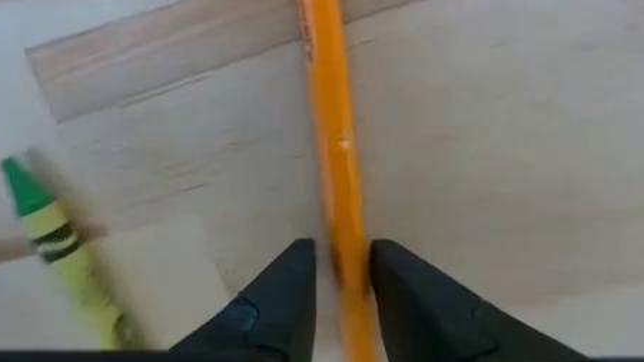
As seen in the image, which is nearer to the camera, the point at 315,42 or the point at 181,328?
the point at 315,42

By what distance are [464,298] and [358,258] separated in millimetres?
23

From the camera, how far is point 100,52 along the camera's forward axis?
0.079 meters

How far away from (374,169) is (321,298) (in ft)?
0.097

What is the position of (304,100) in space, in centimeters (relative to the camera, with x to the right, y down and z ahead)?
(-0.3, -1.4, 8.1)

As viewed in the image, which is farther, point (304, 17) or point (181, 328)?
point (181, 328)

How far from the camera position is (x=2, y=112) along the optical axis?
0.085m

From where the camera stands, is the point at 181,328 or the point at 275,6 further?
the point at 181,328

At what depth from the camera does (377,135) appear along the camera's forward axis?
0.085 m

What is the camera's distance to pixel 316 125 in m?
0.082

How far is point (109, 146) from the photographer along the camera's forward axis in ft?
0.273

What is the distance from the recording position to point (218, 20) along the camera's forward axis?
0.076m

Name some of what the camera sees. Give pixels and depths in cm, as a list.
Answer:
- orange pencil (328, 135): 8.2 cm
- green crayon (63, 249): 9.1 cm

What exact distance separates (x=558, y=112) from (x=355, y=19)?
1.57 inches

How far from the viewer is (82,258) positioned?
91mm

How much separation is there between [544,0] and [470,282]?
5.4cm

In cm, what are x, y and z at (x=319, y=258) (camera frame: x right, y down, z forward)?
(0.0, 1.5, 9.2)

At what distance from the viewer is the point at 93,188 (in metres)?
0.086
